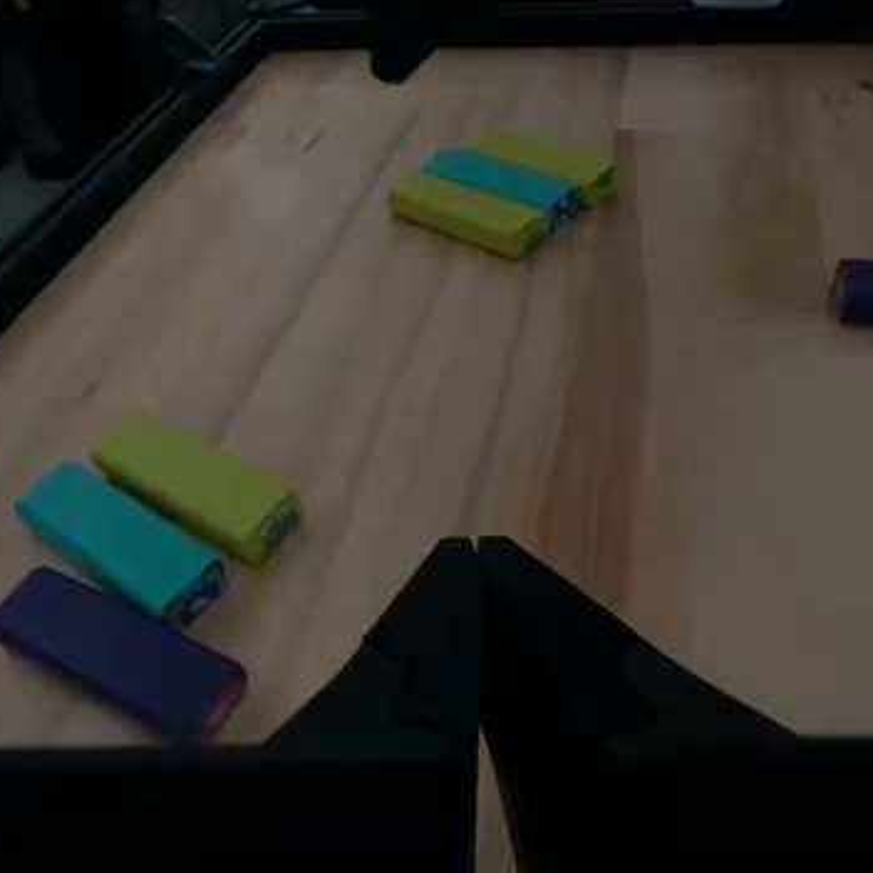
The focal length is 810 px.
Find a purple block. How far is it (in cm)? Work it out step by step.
Pixel: (60, 623)
Opposite edges: (95, 693), (141, 611)
Size in the image = √((141 − 95)² + (693 − 611)²) = 94 px
Physical size ≈ 2.4 cm
Depth = focal length × physical size ÷ size in the image = 810 × 2.4 ÷ 94 = 20.7 cm
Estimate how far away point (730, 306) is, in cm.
31.0
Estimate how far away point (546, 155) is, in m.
0.383
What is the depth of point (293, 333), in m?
0.330
